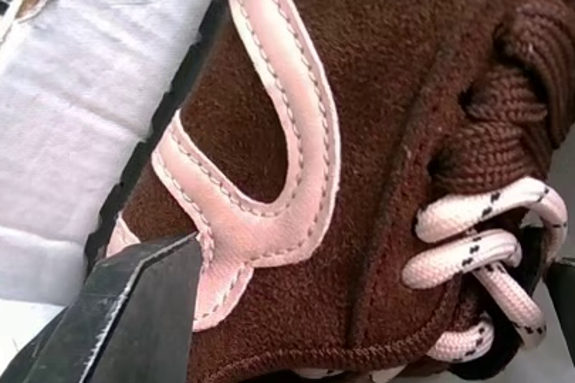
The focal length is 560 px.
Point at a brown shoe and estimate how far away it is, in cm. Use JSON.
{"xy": [352, 158], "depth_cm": 10.0}
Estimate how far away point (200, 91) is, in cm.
11.8
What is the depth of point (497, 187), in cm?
9.7
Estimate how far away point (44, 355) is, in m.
0.06
